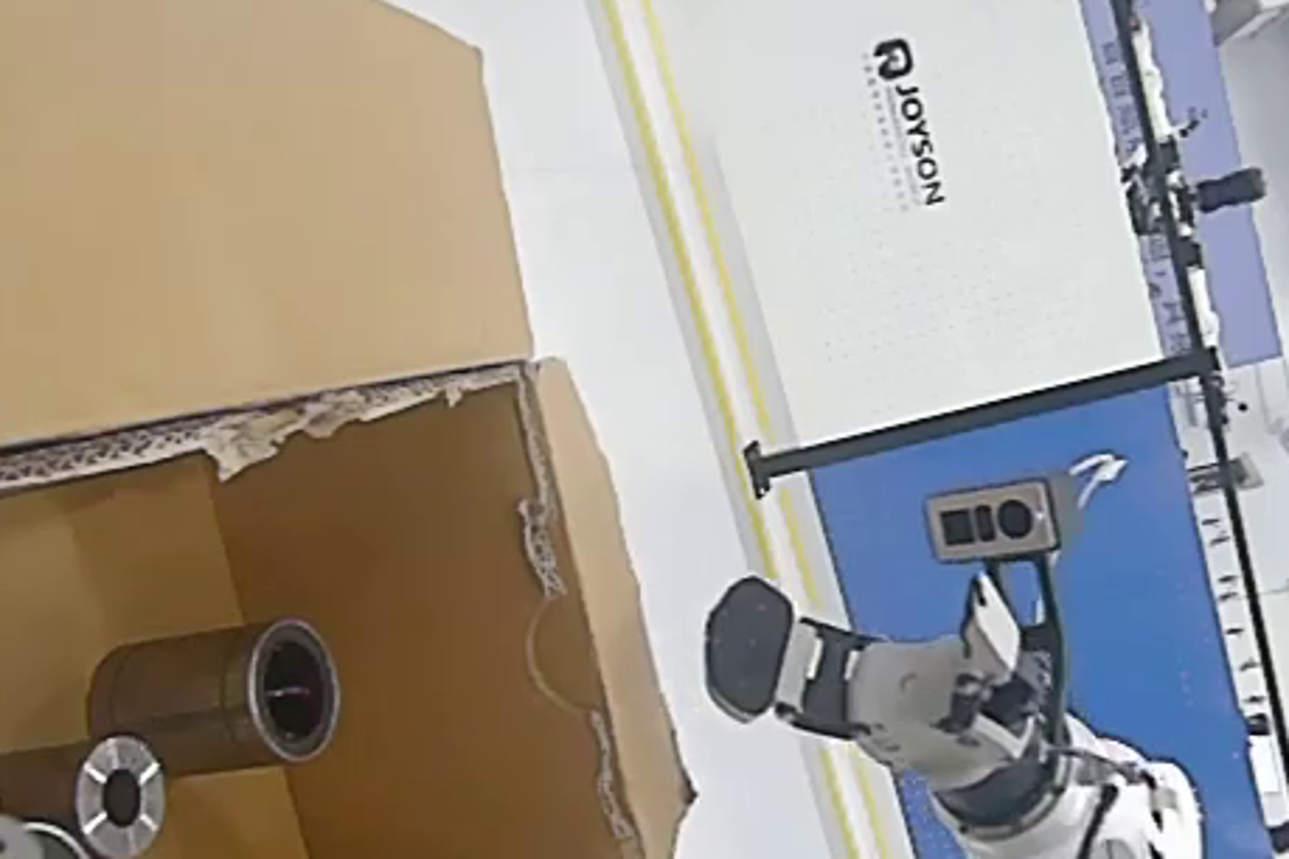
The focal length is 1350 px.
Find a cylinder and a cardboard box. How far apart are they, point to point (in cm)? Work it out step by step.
Cylinder: pixel (206, 697), depth: about 45.8 cm
Cardboard box: pixel (181, 296), depth: about 31.0 cm
Difference in the image plane: about 12.8 cm
Depth difference = 45.8 - 31.0 = 14.8 cm
Distance = sqrt(difference in the image plane^2 + depth difference^2) = sqrt(12.8^2 + 14.8^2) = 19.6 cm
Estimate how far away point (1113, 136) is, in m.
2.985
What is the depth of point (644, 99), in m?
3.173
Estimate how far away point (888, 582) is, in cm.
340.3
